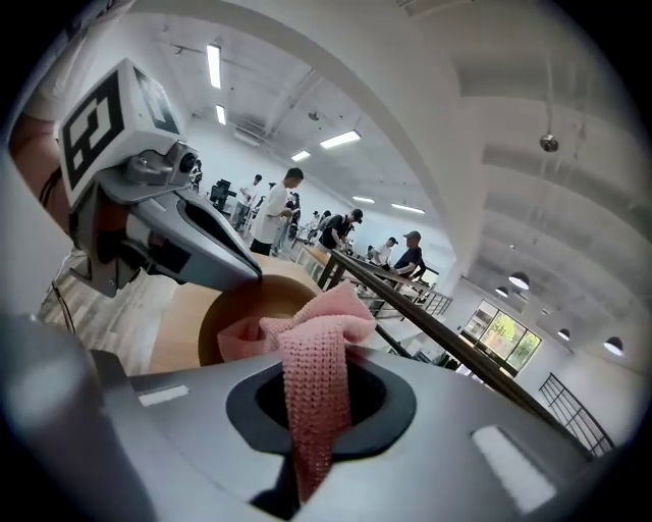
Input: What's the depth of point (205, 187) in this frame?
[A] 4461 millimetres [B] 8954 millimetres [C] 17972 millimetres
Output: [A] 4461 millimetres
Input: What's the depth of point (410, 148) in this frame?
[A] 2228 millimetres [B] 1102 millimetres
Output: [B] 1102 millimetres
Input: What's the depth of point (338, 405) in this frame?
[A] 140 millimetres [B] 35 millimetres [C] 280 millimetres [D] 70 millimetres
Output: [D] 70 millimetres
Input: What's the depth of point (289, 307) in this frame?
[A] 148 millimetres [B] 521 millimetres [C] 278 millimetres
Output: [A] 148 millimetres
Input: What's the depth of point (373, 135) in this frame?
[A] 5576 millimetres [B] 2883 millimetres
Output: [B] 2883 millimetres
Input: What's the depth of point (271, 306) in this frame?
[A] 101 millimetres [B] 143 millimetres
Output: [B] 143 millimetres
